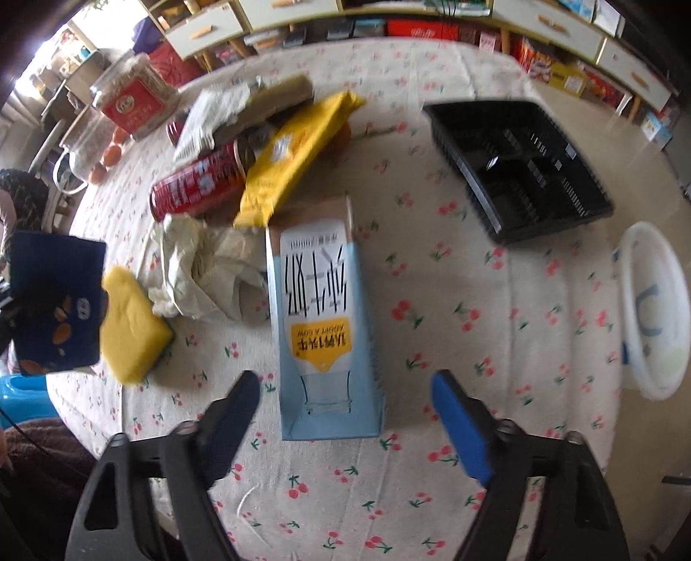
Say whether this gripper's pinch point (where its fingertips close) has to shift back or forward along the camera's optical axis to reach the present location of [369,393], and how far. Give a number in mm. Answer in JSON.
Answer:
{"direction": "back", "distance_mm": 20}

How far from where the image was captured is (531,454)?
54 millimetres

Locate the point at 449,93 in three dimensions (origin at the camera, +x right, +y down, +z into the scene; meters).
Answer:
(0.098, -0.200, 0.180)

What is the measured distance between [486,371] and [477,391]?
13 mm

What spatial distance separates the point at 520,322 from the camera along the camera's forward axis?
0.446 ft

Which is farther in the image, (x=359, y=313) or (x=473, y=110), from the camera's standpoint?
(x=473, y=110)

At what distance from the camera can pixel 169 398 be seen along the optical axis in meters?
0.17

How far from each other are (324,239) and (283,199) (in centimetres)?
3.0

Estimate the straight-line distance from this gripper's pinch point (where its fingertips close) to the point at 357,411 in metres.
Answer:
0.02

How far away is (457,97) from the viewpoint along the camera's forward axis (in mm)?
178

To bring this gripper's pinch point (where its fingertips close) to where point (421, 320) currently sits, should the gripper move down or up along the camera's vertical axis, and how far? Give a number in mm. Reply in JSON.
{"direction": "up", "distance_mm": 27}

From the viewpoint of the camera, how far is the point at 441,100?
0.18 meters

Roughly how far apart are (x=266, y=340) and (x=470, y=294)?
0.421 ft

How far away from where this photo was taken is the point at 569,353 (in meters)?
0.13

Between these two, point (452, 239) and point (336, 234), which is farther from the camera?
point (452, 239)

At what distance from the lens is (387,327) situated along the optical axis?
15.1 cm

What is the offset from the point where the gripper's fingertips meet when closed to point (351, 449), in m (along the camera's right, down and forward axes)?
(0.002, 0.048, 0.009)

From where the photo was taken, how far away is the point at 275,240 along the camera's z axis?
5.19 inches

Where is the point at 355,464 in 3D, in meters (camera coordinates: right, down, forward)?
(0.005, 0.094, 0.136)

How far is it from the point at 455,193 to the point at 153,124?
1.398ft

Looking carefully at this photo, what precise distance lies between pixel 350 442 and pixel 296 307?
0.278 feet

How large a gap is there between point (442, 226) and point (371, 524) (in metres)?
0.20

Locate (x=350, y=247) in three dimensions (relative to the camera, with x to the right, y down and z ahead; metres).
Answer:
(0.001, -0.027, 0.126)

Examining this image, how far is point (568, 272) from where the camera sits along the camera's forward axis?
5.38 inches
